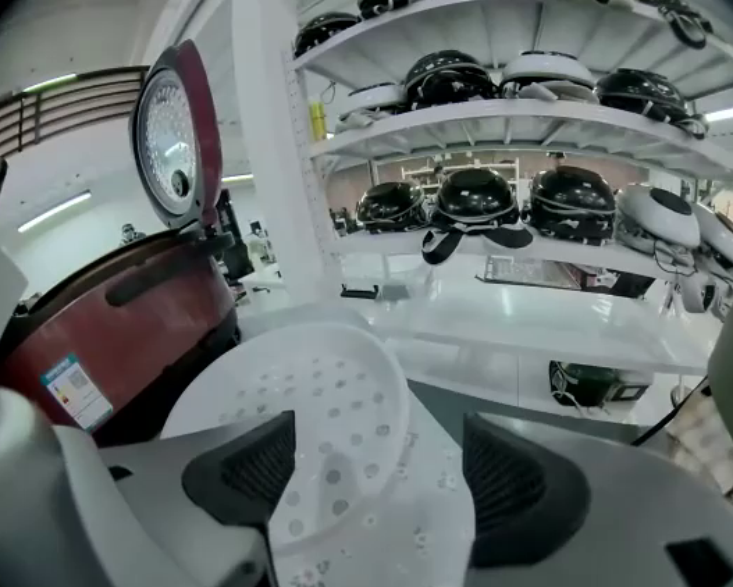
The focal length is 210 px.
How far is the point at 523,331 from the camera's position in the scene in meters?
0.761

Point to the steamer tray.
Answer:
(334, 409)

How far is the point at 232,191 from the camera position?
5448 mm

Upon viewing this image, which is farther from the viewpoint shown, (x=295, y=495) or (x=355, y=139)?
(x=355, y=139)

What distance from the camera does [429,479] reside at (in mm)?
115

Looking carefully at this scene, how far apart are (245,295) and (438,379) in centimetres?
374.8

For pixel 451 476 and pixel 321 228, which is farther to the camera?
pixel 321 228

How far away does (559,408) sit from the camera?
2.570ft

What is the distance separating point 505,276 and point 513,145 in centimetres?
79.3

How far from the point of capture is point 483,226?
2.106 ft

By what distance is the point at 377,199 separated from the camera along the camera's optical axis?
0.935m

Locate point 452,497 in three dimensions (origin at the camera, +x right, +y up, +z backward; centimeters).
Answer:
(5.9, -13.9, -10.0)

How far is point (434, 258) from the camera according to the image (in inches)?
25.38

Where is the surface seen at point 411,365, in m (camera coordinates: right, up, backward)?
(0.302, -0.485, -1.354)

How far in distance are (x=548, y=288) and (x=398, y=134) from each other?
116.4 centimetres

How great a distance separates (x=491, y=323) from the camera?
864 millimetres

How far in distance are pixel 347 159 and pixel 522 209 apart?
2.842 feet

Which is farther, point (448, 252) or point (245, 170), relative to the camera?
point (245, 170)
